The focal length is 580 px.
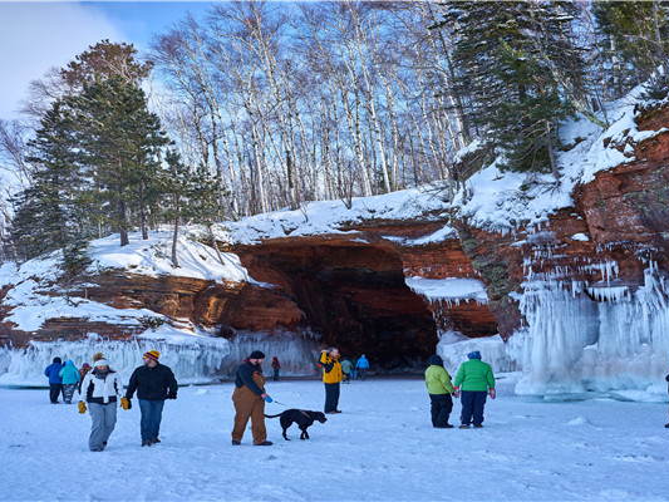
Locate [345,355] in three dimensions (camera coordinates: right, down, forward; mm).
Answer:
(691, 6055, 33494)

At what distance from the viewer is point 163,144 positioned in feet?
89.9

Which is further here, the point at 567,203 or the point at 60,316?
the point at 60,316

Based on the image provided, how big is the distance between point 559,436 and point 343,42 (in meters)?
23.6

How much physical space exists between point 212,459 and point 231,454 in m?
0.37

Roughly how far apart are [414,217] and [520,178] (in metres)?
6.46

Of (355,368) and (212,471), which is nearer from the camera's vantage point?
(212,471)

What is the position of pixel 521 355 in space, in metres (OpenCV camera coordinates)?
(6.03, 3.38, 18.22)

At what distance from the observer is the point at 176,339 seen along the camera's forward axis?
25564 millimetres

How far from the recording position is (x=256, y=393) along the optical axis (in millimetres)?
8059

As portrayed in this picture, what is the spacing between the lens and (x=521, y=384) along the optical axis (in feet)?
54.8

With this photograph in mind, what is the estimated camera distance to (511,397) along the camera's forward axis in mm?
15925

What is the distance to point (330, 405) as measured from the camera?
12289 millimetres

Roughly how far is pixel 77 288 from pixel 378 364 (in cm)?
1736

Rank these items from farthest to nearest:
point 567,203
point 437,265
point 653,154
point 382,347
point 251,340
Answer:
point 382,347, point 251,340, point 437,265, point 567,203, point 653,154

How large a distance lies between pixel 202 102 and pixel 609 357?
25.5 metres

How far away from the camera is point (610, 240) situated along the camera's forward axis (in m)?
15.1

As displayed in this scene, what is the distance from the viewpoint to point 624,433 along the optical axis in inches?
315

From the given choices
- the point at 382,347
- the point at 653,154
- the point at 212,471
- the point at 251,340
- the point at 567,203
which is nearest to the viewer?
the point at 212,471

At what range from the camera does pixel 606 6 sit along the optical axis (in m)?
19.1

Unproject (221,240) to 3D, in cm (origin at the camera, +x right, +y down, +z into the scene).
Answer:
(-533, -51, 2811)

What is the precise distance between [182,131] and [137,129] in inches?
388

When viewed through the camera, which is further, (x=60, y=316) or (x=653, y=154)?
(x=60, y=316)
